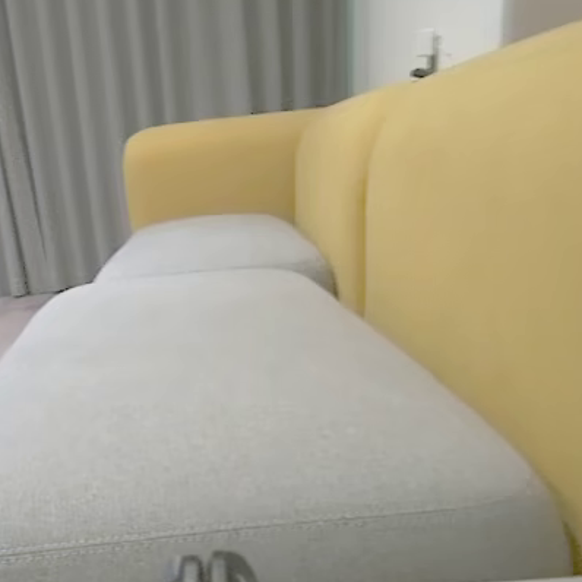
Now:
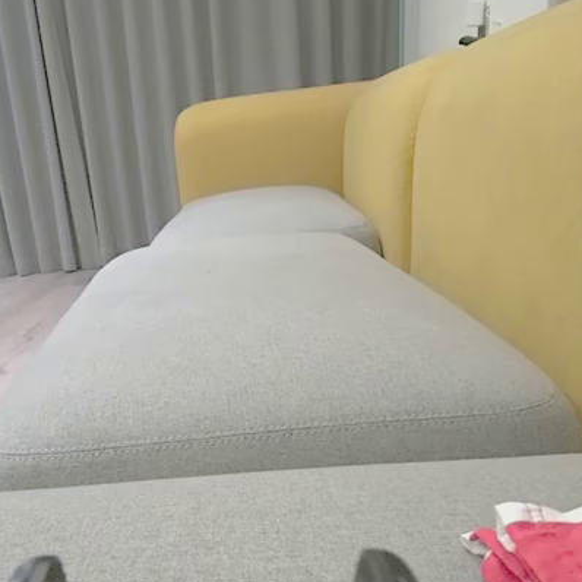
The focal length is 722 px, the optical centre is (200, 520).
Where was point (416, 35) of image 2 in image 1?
[366, 61]
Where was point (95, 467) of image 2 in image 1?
[11, 575]
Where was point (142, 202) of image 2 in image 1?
[92, 225]
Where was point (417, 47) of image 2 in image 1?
[368, 73]
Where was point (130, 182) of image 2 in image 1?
[80, 203]
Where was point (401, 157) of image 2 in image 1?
[354, 191]
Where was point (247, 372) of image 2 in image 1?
[188, 456]
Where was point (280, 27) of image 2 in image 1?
[230, 51]
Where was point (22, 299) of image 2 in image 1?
out of view
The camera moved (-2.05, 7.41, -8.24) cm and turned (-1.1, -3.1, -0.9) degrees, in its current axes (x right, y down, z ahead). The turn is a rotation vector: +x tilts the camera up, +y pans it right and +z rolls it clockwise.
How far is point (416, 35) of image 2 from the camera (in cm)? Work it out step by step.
Same point in image 1: (366, 61)
Lens distortion: too large to triangulate
Estimated depth ≈ 269.9 cm
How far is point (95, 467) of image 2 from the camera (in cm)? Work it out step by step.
Same point in image 1: (11, 575)
Lens distortion: small
Corrected for the turn = (11, 575) rotated by (1.1, 3.1, 0.9) degrees = (52, 558)
Shift in y = 558 - 467 = 91 px
Pixels from centre = 558 - 520 = 38 px
Depth = (focal length * move down - pixels from centre * move ahead) / shift = (722 * 7.41 - 38 * (-8.24)) / 91 = (5350.02 - (-313.12)) / 91 = 5663.14 / 91 = 62.2 cm
